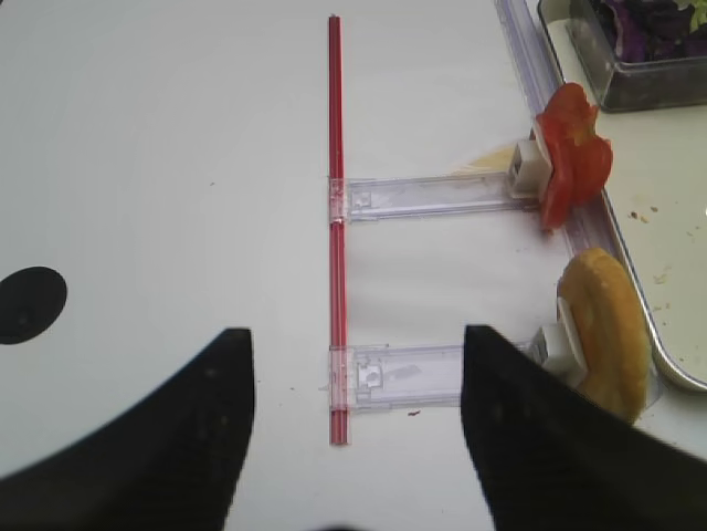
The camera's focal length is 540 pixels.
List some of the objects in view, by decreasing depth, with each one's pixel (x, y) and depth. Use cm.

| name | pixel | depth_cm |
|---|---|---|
| purple lettuce | [639, 31] | 43.9 |
| clear plastic container | [616, 85] | 41.5 |
| black round disc | [32, 299] | 38.4 |
| red tomato slice | [556, 204] | 34.6 |
| red tomato slice | [593, 158] | 34.5 |
| red rod | [339, 434] | 31.7 |
| toasted bread bun | [609, 320] | 25.3 |

